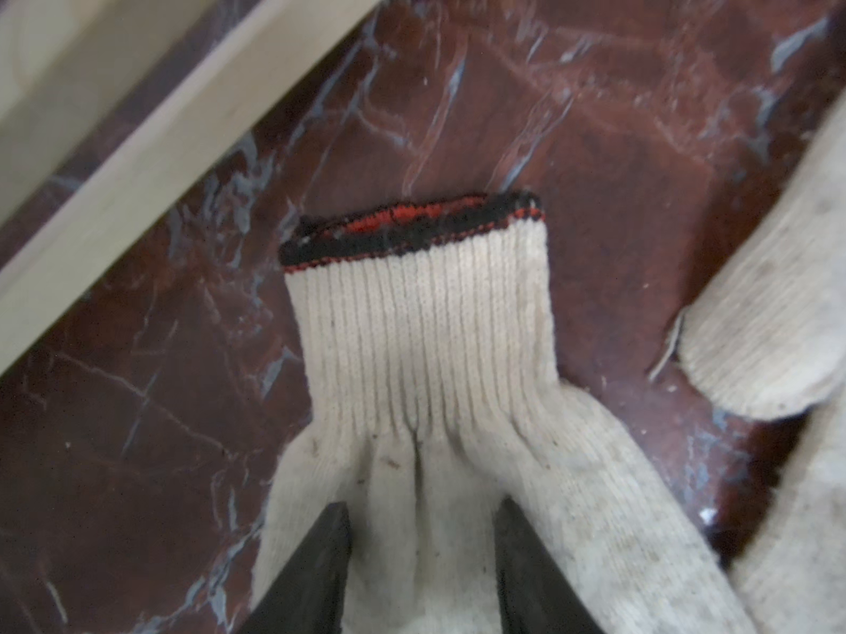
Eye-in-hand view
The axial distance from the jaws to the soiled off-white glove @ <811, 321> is 7 millimetres.
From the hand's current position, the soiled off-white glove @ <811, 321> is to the right.
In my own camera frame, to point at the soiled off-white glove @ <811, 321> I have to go up.
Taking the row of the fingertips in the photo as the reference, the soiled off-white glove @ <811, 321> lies above it.
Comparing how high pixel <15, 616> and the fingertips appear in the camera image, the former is lower.
